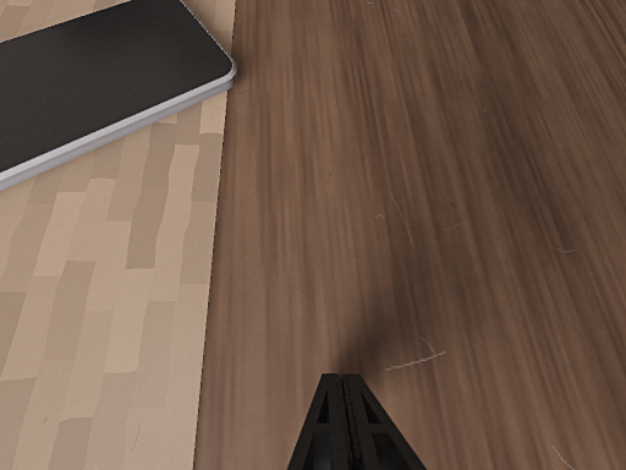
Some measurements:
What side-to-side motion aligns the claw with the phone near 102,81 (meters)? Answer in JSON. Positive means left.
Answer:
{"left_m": 0.106}
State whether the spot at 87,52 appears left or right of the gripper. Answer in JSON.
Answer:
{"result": "left"}
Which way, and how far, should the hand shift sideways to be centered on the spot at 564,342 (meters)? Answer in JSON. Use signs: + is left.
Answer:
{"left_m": -0.090}
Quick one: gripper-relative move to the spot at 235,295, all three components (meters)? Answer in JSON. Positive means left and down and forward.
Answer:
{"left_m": 0.039, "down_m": -0.028, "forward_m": 0.018}
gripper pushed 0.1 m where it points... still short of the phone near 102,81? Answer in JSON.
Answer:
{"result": false}
